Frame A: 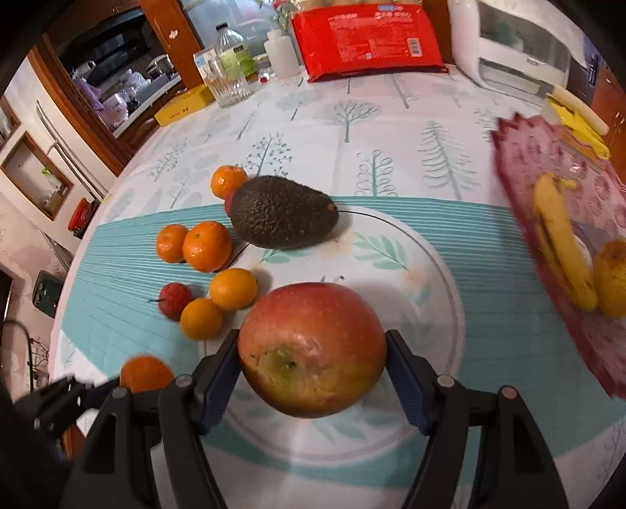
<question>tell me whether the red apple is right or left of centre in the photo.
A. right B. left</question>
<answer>B. left</answer>
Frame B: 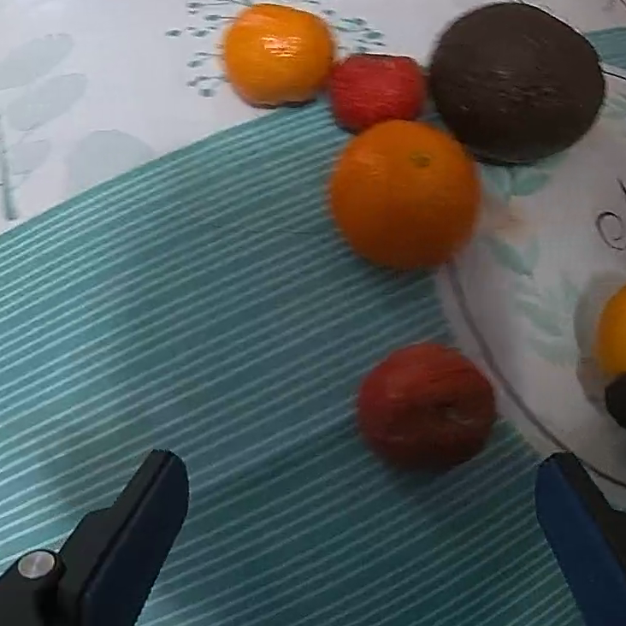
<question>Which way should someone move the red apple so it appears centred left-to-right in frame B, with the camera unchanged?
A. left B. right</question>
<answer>A. left</answer>
